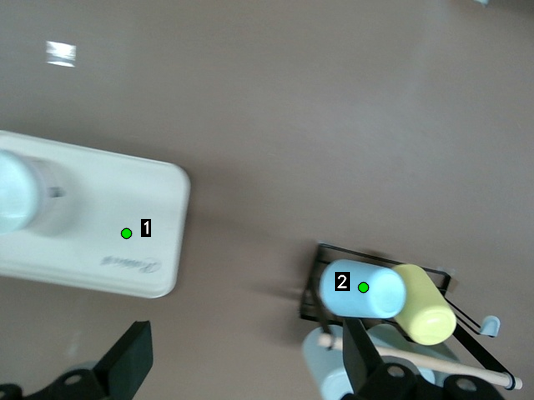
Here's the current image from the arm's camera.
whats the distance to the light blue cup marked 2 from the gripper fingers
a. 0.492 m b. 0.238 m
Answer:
b
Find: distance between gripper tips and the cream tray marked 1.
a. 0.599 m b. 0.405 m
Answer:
b
